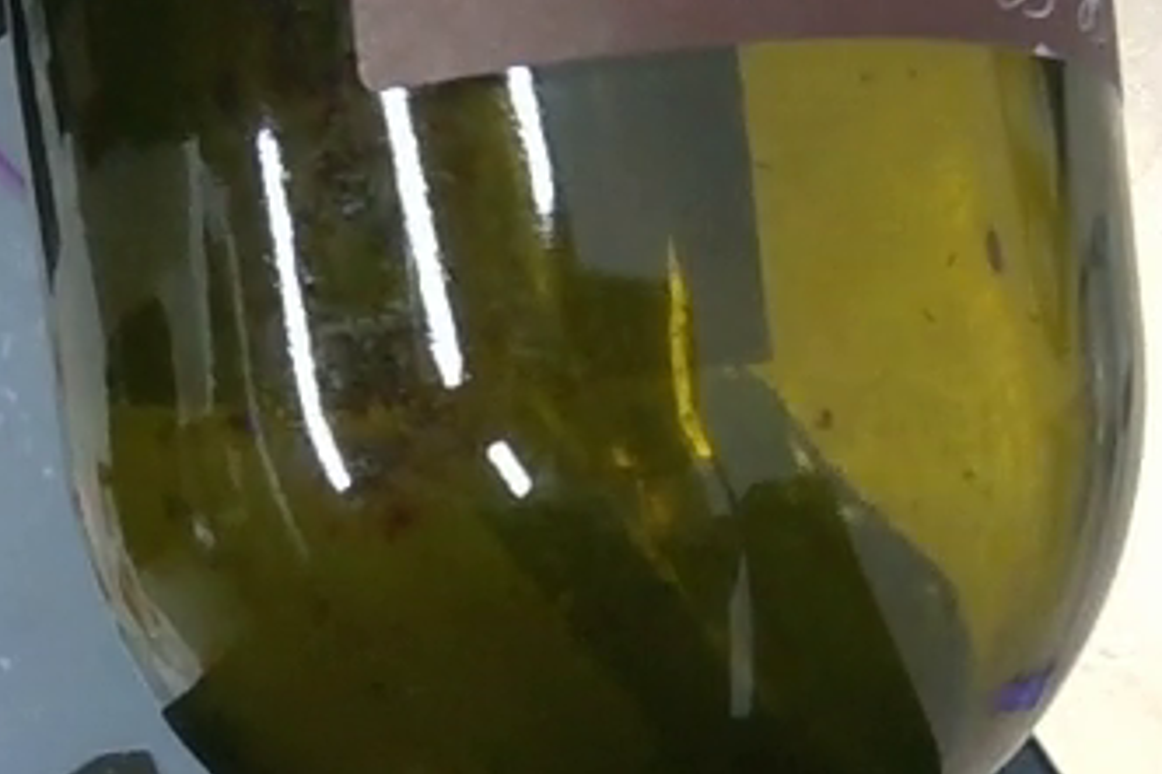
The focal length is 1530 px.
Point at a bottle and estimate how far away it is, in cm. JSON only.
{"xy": [568, 82], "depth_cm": 8.0}
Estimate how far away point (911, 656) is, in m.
0.092
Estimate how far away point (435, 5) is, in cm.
8.1
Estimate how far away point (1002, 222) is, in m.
0.089
